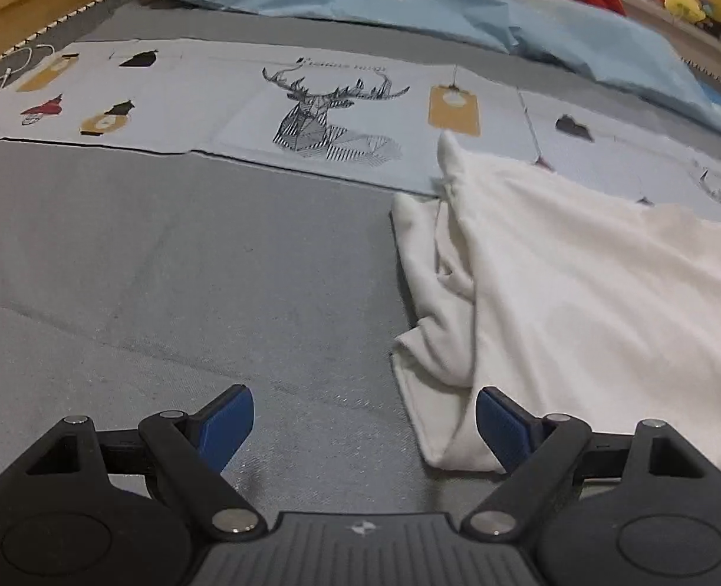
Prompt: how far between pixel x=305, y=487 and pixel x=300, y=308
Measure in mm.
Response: 116 mm

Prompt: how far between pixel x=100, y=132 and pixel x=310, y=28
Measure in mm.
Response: 418 mm

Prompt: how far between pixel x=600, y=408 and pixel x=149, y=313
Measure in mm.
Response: 291 mm

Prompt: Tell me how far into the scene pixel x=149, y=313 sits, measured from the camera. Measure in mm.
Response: 265 mm

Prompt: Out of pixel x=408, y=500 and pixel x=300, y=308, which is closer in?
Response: pixel x=408, y=500

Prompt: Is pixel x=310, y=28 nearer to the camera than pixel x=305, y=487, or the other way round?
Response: pixel x=305, y=487

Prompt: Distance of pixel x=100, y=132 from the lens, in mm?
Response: 395 mm

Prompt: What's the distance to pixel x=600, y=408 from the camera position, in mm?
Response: 232 mm

